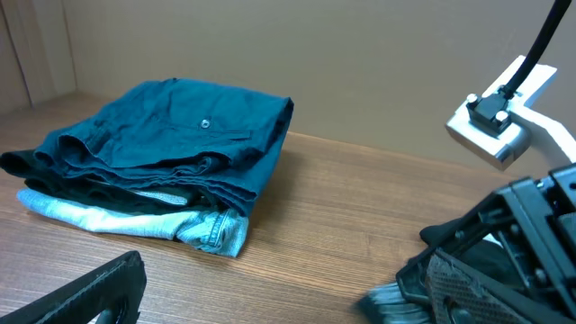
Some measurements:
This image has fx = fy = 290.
**Question:** How much does the wrist need to advance for the fingertips to be even with the dark cloth seen at (189, 133)?
**Answer:** About 30 cm, forward only.

**Question:** What side-to-side motion aligns the claw with the dark cloth seen at (189, 133)?
**Answer:** It's 13 cm to the left.

